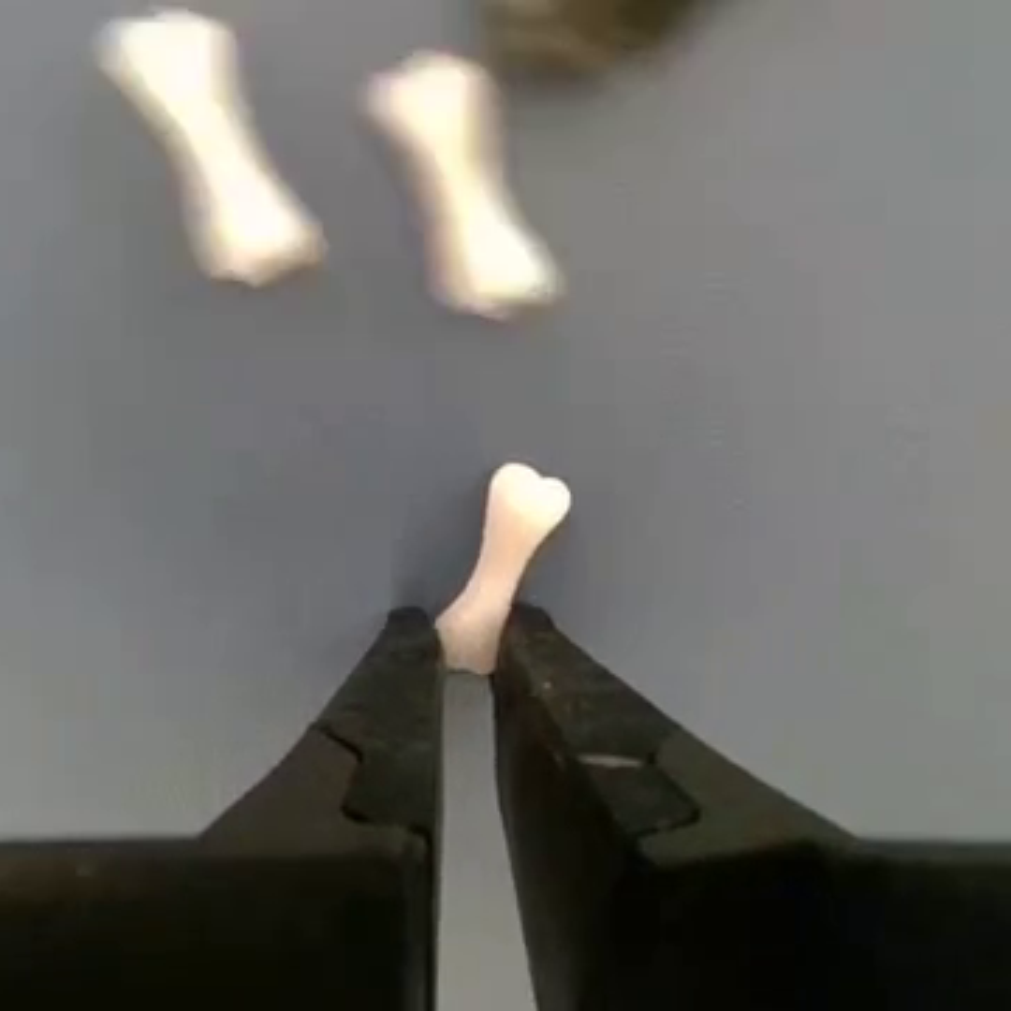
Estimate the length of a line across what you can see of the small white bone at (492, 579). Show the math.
Physical size ≈ 2.4 cm
Endpoints: (454, 666), (538, 476)
Apparent size = sqrt((538 - 454)^2 + (666 - 476)^2) = 208 px
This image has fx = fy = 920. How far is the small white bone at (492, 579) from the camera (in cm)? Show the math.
Depth = focal length * physical size / apparent size = 920 * 2.4 / 208 = 10.6 cm
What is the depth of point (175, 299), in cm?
9.5
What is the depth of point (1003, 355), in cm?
10.3
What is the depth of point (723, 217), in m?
0.10
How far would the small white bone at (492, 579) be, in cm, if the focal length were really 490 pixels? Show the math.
Depth = focal length * physical size / apparent size = 490 * 2.4 / 208 = 5.7 cm
